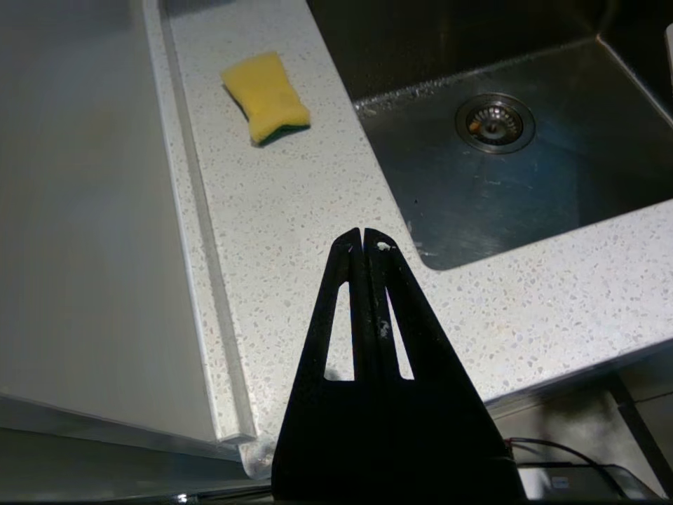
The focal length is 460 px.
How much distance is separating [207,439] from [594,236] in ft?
1.042

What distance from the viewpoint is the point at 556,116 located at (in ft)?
2.268

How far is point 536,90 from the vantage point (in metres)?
0.713

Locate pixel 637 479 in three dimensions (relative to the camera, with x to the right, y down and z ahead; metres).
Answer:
(0.608, 0.459, 0.919)

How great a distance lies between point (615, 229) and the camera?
36.3 centimetres

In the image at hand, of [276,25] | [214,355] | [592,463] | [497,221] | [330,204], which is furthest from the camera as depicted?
[592,463]

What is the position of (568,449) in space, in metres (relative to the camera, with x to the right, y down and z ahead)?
(0.534, 0.455, 1.050)

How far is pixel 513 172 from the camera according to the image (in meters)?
0.656

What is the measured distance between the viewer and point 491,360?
1.060 ft

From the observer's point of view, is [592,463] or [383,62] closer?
[383,62]

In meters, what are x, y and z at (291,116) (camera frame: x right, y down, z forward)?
(-0.040, -0.118, 0.396)

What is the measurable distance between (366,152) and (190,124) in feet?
0.538

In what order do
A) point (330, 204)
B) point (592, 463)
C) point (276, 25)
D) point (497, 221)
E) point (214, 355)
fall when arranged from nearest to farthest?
point (214, 355)
point (330, 204)
point (276, 25)
point (497, 221)
point (592, 463)

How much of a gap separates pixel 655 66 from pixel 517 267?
525mm

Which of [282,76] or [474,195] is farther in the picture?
[474,195]

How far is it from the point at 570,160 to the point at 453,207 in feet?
0.613

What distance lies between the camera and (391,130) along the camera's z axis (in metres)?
0.701

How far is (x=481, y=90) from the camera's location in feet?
2.364

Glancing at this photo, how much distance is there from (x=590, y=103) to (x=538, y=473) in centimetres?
71.6

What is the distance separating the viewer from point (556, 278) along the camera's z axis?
34.7 cm

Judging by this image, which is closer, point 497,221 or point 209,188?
point 209,188

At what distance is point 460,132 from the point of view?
68.9 cm

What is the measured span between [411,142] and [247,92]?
34.0 cm
